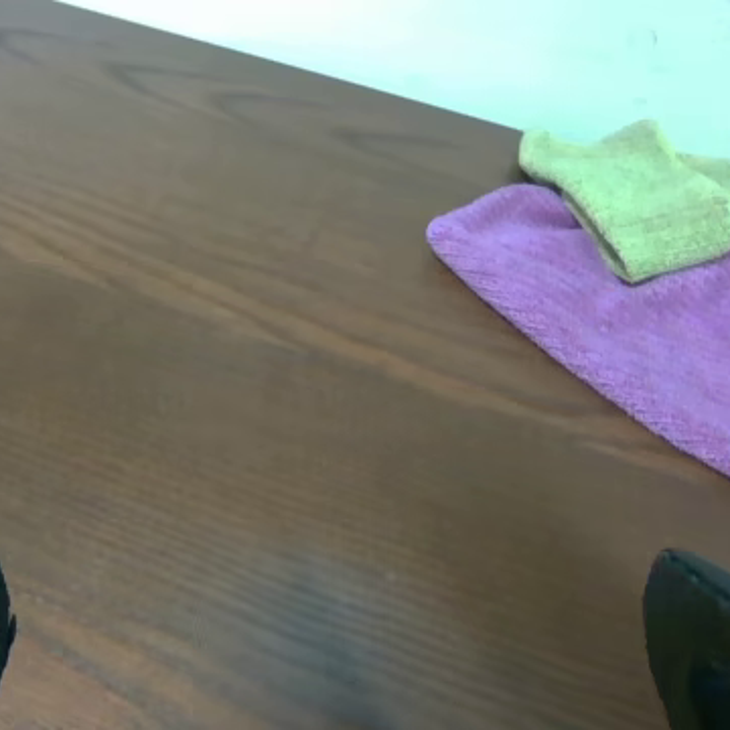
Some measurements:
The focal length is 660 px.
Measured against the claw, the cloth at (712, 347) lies right.
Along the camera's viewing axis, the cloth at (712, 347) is 37.5 centimetres out.
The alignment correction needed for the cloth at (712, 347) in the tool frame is 22.6 centimetres to the right and 7.7 centimetres down.
